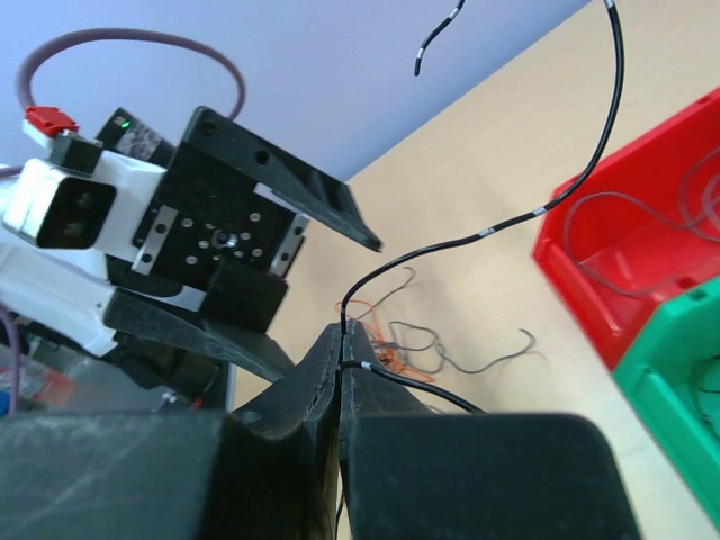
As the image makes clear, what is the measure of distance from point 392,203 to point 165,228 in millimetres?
361

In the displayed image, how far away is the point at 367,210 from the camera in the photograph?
24.01 inches

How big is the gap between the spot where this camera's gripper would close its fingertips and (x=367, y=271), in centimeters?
38.5

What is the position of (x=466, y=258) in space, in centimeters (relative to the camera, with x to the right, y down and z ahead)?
(10.4, -1.5, 44.7)

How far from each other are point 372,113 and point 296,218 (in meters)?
0.44

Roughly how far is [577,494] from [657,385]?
262mm

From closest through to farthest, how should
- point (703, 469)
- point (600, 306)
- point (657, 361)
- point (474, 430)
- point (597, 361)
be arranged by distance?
point (474, 430) → point (703, 469) → point (657, 361) → point (600, 306) → point (597, 361)

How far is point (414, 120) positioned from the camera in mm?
698

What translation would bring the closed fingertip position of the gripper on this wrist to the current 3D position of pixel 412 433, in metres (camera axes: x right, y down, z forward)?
(0.009, -0.007, -0.116)

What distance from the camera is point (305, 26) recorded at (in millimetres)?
595

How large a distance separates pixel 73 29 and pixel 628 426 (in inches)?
29.31

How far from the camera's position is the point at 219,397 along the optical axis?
22.06 inches

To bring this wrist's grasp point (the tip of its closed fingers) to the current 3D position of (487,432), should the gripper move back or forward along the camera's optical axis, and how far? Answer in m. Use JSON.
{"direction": "back", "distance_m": 0.116}

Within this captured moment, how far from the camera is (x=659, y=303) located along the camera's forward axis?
23.4 cm

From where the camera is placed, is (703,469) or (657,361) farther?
(657,361)

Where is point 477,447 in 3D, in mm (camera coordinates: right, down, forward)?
(8, 13, 32)

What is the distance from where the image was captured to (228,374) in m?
0.58

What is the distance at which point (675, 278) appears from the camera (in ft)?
1.01

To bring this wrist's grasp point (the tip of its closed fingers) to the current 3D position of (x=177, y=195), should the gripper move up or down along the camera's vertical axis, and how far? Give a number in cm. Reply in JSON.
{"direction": "up", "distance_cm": 6.5}

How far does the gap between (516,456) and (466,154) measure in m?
0.55

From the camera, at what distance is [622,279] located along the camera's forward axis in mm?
333

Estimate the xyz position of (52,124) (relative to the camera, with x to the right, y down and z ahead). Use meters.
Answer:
(-0.160, -0.077, 0.227)

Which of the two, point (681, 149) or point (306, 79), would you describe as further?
point (306, 79)

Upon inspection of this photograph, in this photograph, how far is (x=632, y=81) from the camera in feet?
1.45

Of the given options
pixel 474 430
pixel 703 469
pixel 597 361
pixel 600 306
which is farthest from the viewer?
pixel 597 361

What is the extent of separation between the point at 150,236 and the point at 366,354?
7.97 inches

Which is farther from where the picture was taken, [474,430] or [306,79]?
[306,79]
